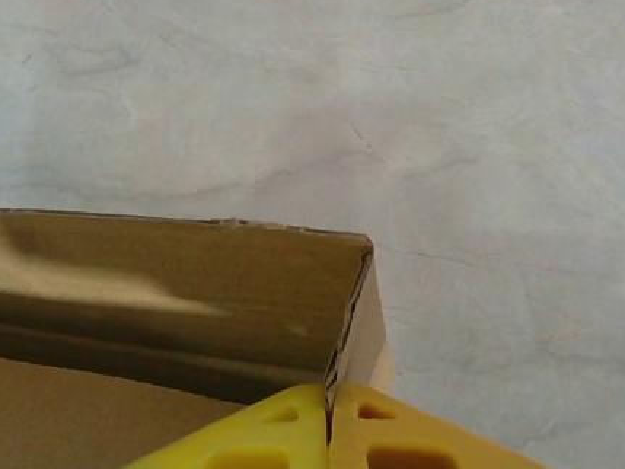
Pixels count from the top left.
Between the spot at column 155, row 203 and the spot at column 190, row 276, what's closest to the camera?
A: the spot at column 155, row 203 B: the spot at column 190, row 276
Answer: B
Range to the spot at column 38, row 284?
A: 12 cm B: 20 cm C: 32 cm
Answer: A
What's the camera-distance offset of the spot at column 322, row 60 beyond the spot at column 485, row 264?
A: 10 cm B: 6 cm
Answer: A
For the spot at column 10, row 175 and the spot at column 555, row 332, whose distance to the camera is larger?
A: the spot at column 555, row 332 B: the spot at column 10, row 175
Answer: B
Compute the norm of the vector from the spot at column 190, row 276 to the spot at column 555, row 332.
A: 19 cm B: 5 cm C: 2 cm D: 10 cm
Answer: A
